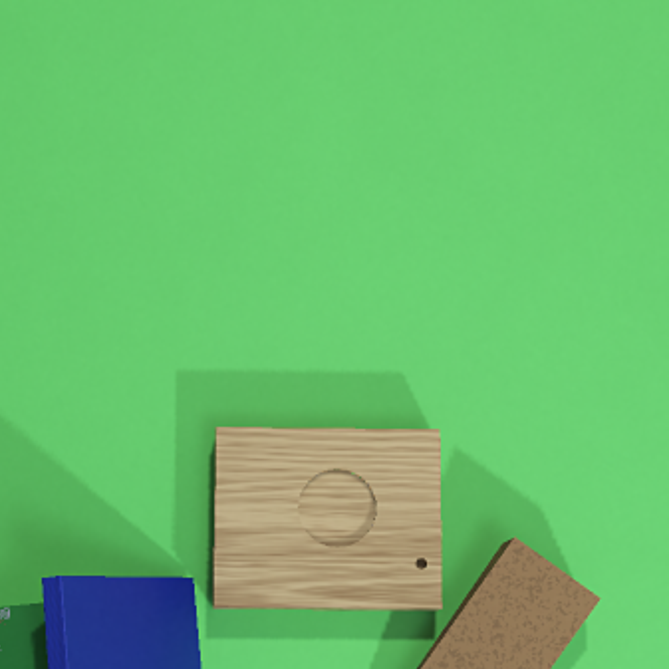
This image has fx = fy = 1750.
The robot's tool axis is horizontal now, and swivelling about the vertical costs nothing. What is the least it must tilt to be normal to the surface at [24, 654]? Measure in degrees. ~90°
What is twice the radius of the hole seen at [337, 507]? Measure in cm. ~3.7 centimeters
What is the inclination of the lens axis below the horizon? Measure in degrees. ~78°
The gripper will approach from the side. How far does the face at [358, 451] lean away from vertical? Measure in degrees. ~90°
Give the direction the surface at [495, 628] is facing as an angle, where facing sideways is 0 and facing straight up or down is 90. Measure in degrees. ~76°
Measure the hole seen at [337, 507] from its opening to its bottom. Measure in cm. ~0.4 centimeters
